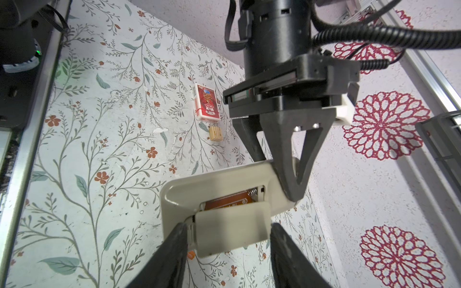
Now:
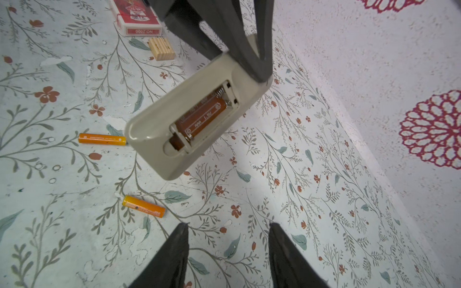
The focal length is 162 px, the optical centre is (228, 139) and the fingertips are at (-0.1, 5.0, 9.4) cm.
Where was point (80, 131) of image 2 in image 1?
[161, 182]
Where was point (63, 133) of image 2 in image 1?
[153, 180]
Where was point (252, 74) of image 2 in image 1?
[286, 190]
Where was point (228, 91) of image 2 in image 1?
[260, 194]
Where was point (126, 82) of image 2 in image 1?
[191, 152]
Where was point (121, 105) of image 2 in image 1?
[186, 168]
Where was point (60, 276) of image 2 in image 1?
[131, 281]
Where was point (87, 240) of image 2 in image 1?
[149, 260]
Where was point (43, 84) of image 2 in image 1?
[151, 145]
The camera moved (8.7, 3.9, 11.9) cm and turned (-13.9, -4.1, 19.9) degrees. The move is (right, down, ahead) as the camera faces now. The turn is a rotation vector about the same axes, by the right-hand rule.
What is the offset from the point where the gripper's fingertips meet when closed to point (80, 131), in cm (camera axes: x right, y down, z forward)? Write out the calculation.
Same point in image 1: (161, 182)
Lens distortion: small
Without the rotation = (161, 182) rotated by (13.9, 4.1, -19.9) degrees = (187, 159)
Parallax in x = 187 − 80 = 107 px
Pixels from centre = 187 − 228 = -41 px
Depth = (focal length × move right − pixels from centre × move ahead) ÷ parallax = (162 × 8.7 − (-41) × 11.9) ÷ 107 = (1409.4 − (-487.9)) ÷ 107 = 1897.3 ÷ 107 = 17.7 cm
Right of the camera ≈ -16.3 cm
Down from the camera ≈ -0.8 cm
From the fingertips = (right, down, depth) − fingertips = (-16.3, -0.8, 17.7) − (-0.1, 5.0, 9.4) = (-16.2, -5.8, 8.3) cm
Between the fingers? no
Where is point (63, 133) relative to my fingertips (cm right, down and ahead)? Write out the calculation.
Same point in image 1: (153, 180)
Lens distortion: small
Without the rotation = (153, 180) rotated by (13.9, 4.1, -19.9) degrees = (180, 159)
Parallax in x = 180 − 63 = 117 px
Pixels from centre = 180 − 228 = -48 px
Depth = (focal length × move right − pixels from centre × move ahead) ÷ parallax = (162 × 8.7 − (-48) × 11.9) ÷ 117 = (1409.4 − (-571.2)) ÷ 117 = 1980.6 ÷ 117 = 16.9 cm
Right of the camera ≈ -17.4 cm
Down from the camera ≈ -0.6 cm
From the fingertips = (right, down, depth) − fingertips = (-17.4, -0.6, 16.9) − (-0.1, 5.0, 9.4) = (-17.3, -5.6, 7.5) cm
Between the fingers? no
